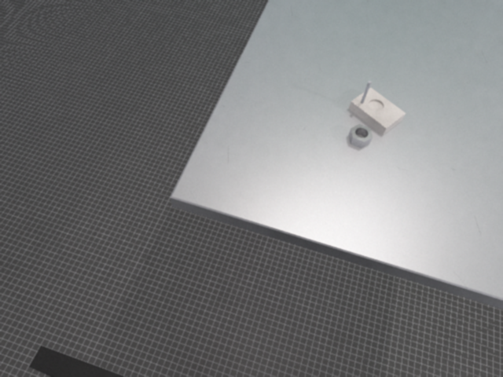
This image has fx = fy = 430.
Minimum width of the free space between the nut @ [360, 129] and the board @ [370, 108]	0.019 metres
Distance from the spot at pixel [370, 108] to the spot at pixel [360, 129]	0.046 metres
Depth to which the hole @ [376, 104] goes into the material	0.004 metres
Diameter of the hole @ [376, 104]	0.026 metres
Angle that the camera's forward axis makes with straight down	32°
